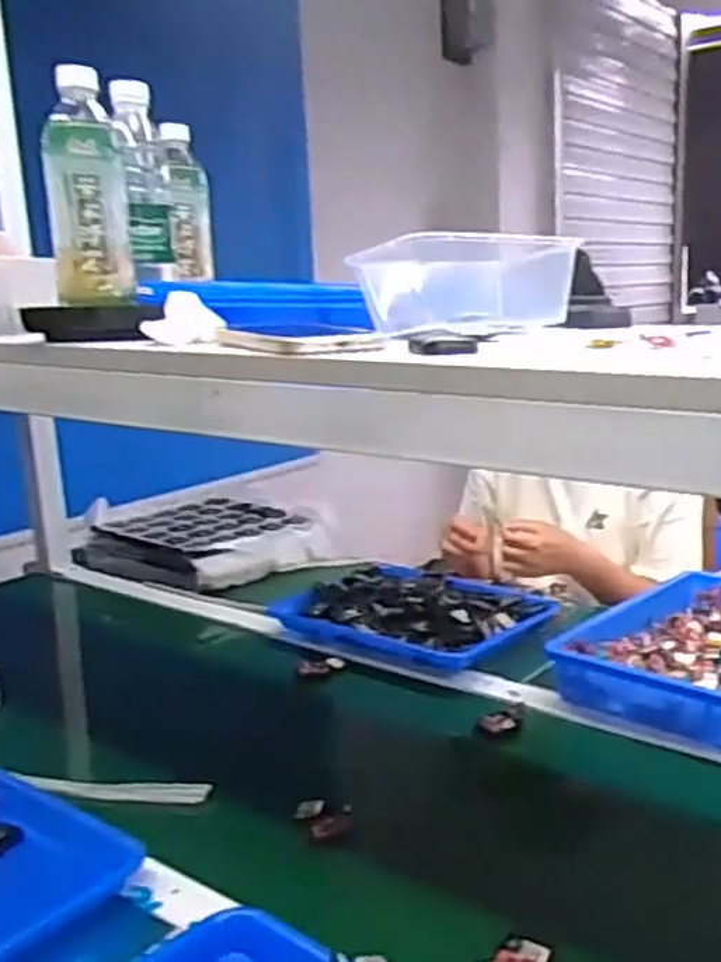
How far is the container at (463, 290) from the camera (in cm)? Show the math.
Endpoints: (346, 260), (577, 253)
Physical size ≈ 17.7 cm
Size in pixels = √((577 − 346)² + (260 − 253)²) = 231 px
Focal length ≈ 920 px
Depth = focal length × physical size / size in pixels = 920 × 17.7 / 231 = 70.5 cm
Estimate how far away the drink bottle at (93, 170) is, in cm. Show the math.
Endpoints: (71, 64), (99, 305)
Physical size ≈ 21.0 cm
Size in pixels = √((99 − 71)² + (305 − 64)²) = 243 px
Depth = focal length × physical size / size in pixels = 920 × 21.0 / 243 = 79.5 cm
